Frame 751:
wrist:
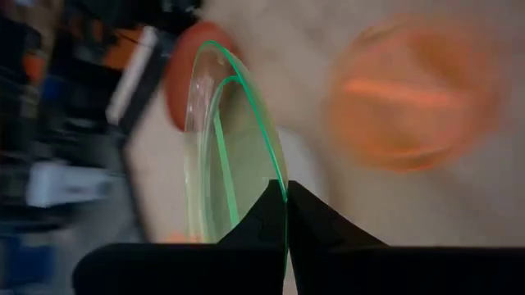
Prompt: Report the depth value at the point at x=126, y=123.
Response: Roughly 70 centimetres.

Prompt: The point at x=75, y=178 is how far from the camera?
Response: Roughly 292 centimetres.

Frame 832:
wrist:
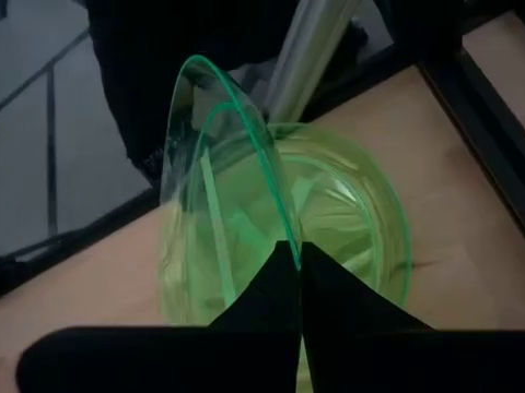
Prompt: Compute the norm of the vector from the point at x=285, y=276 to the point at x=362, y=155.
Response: Roughly 15 centimetres.

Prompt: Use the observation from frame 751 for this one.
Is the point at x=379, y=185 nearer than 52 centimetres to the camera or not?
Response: Yes.

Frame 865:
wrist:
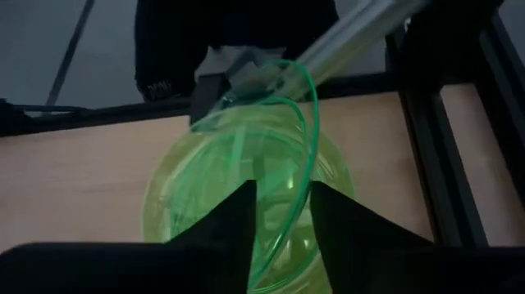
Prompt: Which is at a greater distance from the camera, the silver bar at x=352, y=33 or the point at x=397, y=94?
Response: The point at x=397, y=94.

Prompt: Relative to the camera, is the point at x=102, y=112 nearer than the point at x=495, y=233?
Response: No.

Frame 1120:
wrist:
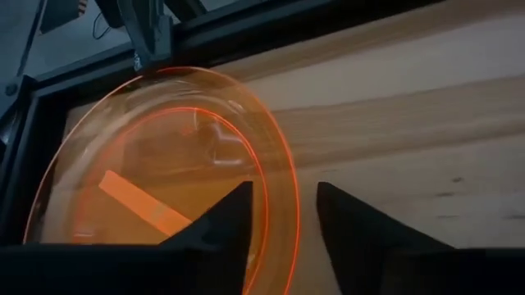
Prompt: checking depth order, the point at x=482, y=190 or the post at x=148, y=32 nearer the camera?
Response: The point at x=482, y=190.

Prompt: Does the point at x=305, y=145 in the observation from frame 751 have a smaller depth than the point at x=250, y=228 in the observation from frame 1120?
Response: No.

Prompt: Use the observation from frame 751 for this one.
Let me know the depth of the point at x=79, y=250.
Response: Roughly 360 centimetres.

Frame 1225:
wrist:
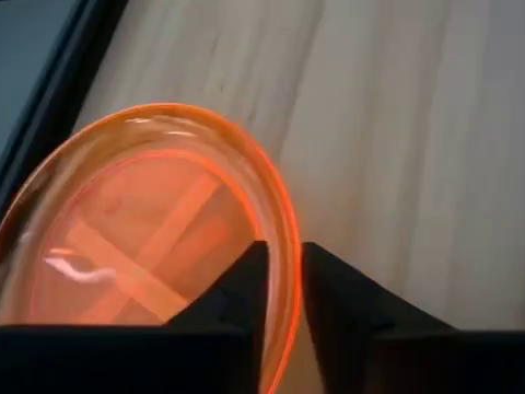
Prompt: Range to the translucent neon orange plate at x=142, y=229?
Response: Roughly 15 centimetres.

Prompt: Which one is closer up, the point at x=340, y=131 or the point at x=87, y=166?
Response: The point at x=340, y=131.

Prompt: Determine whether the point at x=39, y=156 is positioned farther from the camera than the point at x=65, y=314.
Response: Yes.

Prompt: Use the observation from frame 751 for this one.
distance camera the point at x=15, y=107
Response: Roughly 306 centimetres.

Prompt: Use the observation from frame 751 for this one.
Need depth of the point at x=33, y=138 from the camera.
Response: Roughly 318 centimetres.

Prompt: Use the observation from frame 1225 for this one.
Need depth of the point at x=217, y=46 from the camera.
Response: Roughly 18 centimetres.

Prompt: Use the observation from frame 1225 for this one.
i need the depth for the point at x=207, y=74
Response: Roughly 18 centimetres.

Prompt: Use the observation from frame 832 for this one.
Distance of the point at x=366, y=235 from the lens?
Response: Roughly 19 centimetres.

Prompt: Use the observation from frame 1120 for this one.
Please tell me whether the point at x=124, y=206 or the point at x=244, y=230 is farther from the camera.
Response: The point at x=124, y=206.

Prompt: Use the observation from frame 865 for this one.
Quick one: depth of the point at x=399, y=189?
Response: Roughly 19 centimetres.

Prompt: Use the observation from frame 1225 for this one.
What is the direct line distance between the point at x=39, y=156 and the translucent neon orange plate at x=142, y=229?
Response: Roughly 8 centimetres.

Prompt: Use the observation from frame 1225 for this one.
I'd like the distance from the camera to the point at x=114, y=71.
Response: Roughly 20 centimetres.

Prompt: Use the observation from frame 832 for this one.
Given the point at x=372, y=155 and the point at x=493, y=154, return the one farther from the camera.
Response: The point at x=372, y=155.

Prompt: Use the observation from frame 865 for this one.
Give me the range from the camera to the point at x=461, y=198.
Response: Roughly 16 centimetres.

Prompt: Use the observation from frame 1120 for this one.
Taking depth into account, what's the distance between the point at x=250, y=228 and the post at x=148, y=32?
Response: Roughly 11 centimetres.

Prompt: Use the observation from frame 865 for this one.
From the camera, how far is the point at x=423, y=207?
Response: Roughly 18 centimetres.

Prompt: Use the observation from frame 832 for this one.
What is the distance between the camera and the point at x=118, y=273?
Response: Roughly 30 centimetres.

